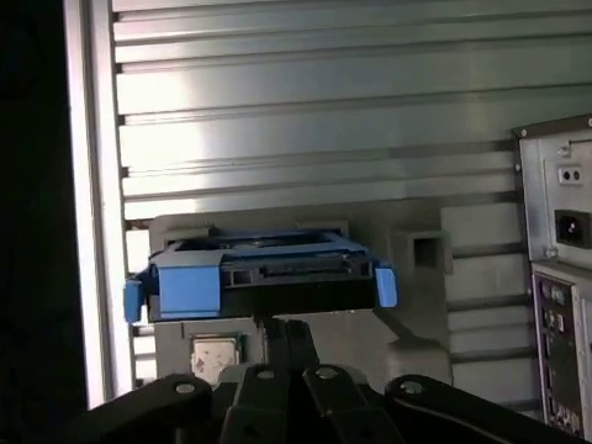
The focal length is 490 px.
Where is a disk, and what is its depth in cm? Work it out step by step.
Position in the image: (260, 278)
Opposite edges: (131, 279), (383, 263)
Apparent span = sqrt((383 - 131)^2 + (279 - 263)^2) = 253 px
Actual span: about 11.2 cm
Depth = focal length * actual span / apparent span = 490 * 11.2 / 253 = 21.7 cm
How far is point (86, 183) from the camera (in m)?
0.367
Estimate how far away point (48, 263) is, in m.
1.185
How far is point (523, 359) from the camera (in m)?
0.369
